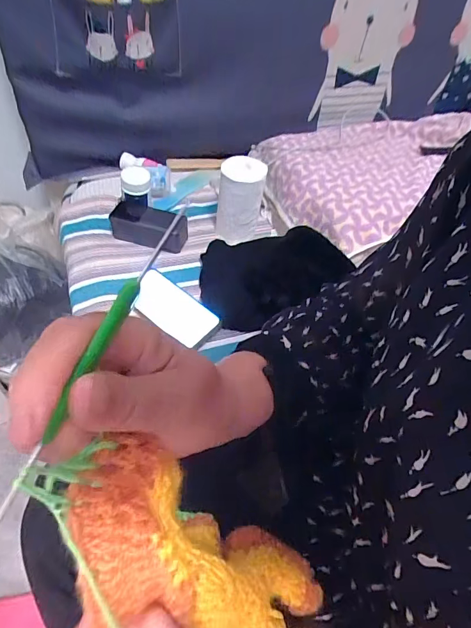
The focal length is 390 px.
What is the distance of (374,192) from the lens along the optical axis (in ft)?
2.257

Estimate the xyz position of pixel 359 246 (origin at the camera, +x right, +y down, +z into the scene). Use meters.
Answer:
(0.202, -0.110, 0.628)

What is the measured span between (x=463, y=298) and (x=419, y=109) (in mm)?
1162

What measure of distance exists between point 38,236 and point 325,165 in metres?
0.651

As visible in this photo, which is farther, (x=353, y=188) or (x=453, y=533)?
(x=353, y=188)

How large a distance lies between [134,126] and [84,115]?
105 mm

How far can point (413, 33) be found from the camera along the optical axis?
1.012 meters

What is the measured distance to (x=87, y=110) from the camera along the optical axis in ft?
2.706

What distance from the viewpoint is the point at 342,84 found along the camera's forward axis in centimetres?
100.1

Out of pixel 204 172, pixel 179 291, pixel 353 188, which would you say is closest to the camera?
pixel 179 291

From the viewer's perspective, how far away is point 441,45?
3.414 feet

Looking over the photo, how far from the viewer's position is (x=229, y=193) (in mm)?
667

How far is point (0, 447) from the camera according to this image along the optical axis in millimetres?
1007

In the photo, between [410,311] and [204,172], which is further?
[204,172]

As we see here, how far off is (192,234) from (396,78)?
75.8 cm

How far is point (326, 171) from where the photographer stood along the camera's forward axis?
2.402 ft

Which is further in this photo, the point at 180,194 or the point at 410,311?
the point at 180,194

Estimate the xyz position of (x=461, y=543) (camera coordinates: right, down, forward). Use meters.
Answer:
(0.100, 0.102, 0.171)

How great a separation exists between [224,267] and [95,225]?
293mm

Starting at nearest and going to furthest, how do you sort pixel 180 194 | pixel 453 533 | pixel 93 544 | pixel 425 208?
pixel 93 544, pixel 453 533, pixel 425 208, pixel 180 194

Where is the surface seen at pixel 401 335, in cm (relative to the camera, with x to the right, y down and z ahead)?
(10.0, 1.3, 23.2)

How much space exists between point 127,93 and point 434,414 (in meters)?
0.881

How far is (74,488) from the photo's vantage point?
0.138m
